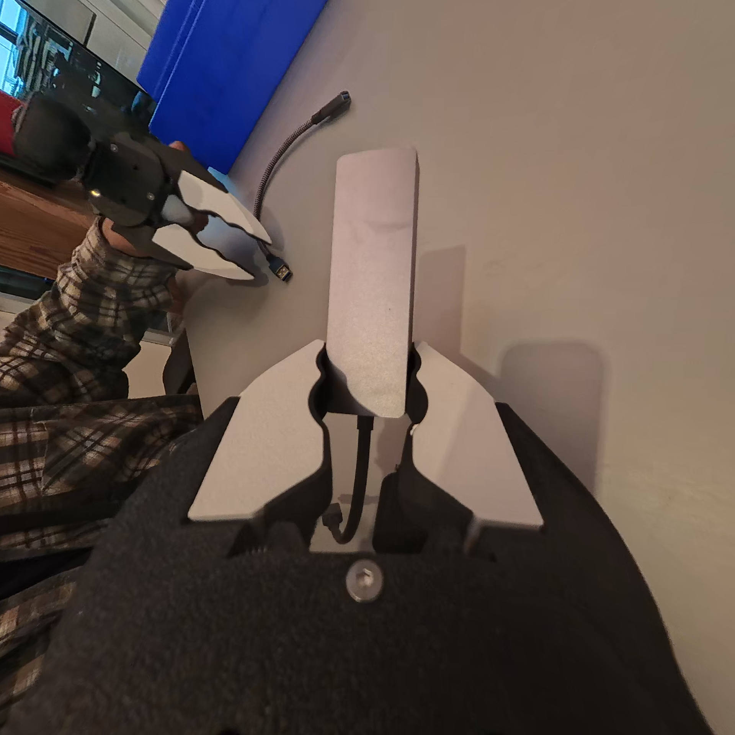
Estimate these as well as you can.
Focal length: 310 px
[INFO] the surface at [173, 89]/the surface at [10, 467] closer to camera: The surface at [10, 467]
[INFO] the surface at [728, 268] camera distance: 13.3 centimetres
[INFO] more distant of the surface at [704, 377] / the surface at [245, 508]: The surface at [704, 377]
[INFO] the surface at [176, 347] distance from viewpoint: 59.4 centimetres
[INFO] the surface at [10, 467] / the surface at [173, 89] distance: 44.3 centimetres
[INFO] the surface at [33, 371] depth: 37.7 centimetres
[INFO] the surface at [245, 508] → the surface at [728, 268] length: 20.6 centimetres
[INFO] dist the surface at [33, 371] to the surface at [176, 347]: 22.5 centimetres
